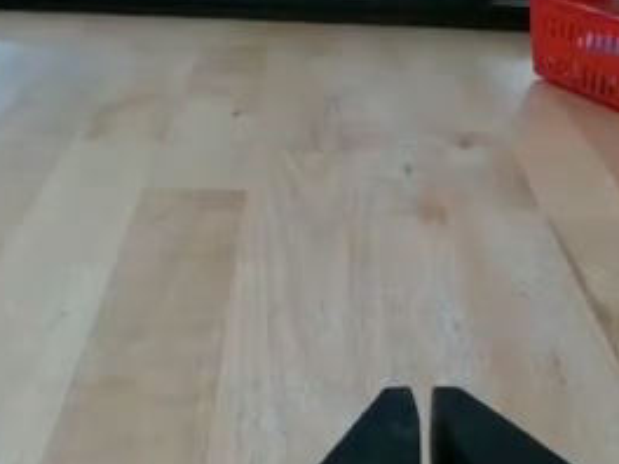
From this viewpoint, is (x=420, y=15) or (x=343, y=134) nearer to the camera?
(x=343, y=134)

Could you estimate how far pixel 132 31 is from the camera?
56.7cm

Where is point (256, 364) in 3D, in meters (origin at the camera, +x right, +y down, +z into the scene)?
(-0.018, 0.045, 0.257)

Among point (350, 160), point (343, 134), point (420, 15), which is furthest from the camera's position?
point (420, 15)

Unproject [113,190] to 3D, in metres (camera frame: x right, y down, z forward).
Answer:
(-0.090, -0.018, 0.359)

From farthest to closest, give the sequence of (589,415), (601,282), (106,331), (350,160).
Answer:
(350,160) > (601,282) > (106,331) > (589,415)

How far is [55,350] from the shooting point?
0.858 ft

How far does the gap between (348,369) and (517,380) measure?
58mm

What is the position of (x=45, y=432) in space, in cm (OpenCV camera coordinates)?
(-7.9, 6.1, 22.9)

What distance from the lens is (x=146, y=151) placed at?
39.8cm

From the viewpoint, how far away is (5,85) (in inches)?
18.42

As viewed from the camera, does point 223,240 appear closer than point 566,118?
Yes

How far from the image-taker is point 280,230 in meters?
0.334

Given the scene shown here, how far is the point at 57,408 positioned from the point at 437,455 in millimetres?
172

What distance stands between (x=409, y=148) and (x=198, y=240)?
0.141 meters

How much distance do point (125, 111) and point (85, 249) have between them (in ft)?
0.483

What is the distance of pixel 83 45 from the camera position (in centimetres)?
53.7

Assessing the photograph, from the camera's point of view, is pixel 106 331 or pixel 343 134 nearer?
pixel 106 331

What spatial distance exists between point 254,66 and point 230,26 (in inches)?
3.55

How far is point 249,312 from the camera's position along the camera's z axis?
0.282 metres

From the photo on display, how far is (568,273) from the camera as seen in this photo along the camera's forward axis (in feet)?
1.015

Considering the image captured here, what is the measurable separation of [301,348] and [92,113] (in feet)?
0.770

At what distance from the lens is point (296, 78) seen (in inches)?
19.59
